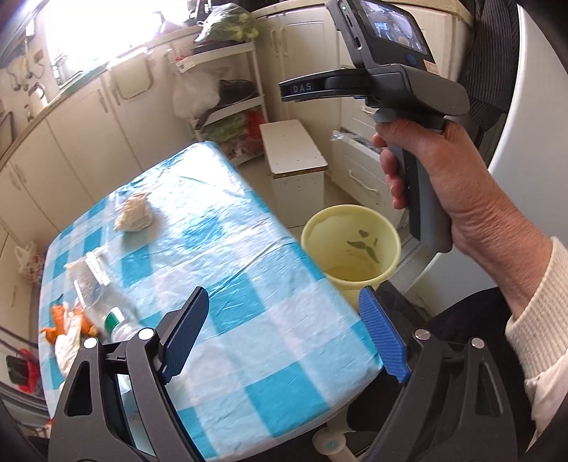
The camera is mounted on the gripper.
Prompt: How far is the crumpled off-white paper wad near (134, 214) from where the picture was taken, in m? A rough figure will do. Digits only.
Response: 0.27

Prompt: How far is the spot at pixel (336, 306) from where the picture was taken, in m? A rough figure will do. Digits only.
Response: 0.19

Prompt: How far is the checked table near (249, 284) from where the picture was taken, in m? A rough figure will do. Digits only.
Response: 0.22

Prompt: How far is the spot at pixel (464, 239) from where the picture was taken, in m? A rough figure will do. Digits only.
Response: 0.11

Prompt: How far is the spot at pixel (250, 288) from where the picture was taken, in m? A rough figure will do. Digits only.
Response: 0.22

